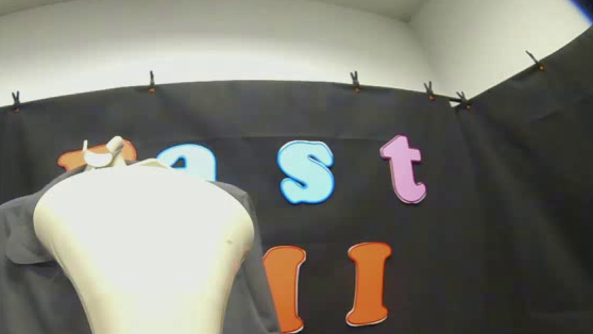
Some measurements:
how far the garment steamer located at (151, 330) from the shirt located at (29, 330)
0.39 m
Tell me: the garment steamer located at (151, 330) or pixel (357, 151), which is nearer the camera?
the garment steamer located at (151, 330)
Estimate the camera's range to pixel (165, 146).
1.20 m
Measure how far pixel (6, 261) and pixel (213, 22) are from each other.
2.14 m
